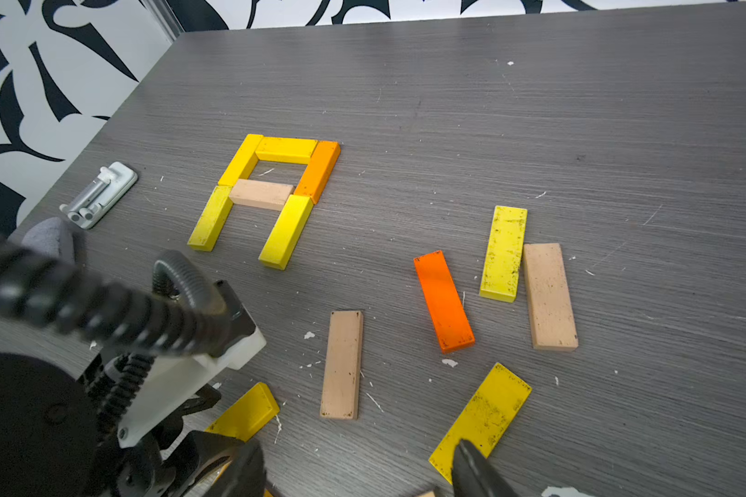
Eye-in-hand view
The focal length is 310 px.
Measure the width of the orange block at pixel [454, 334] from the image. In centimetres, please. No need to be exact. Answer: 3
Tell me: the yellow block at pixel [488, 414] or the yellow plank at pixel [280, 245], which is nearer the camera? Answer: yellow block
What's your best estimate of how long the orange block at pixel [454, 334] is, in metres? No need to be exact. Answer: 0.09
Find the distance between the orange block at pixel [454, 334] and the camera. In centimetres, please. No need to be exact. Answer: 26
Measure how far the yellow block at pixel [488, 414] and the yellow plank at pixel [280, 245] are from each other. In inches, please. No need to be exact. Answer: 10
